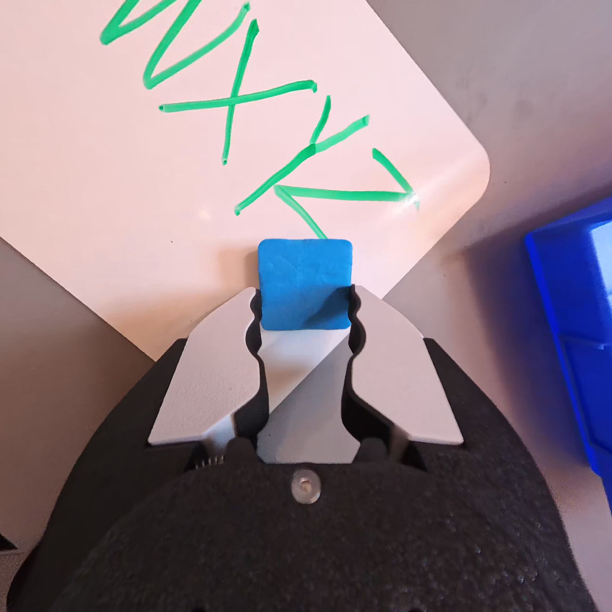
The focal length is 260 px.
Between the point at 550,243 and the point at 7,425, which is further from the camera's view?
the point at 7,425

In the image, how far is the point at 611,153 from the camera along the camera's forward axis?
161 mm

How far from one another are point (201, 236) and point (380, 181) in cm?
11.0

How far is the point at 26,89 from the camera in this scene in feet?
0.44

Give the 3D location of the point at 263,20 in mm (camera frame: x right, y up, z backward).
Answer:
(-22, 152, -136)

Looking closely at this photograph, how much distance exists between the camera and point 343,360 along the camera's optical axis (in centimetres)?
16.7

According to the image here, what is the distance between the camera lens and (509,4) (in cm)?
14.4

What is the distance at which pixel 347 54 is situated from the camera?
0.465ft

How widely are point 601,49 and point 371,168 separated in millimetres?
153

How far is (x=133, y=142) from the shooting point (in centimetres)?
14.0

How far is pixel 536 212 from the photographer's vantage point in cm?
16.3

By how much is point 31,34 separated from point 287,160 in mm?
140

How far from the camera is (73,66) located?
13.3 centimetres

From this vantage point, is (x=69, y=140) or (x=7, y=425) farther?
(x=7, y=425)

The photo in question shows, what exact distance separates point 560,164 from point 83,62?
0.909ft

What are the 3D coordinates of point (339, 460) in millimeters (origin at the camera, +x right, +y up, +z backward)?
(23, -106, -177)

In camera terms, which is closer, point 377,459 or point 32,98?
point 377,459
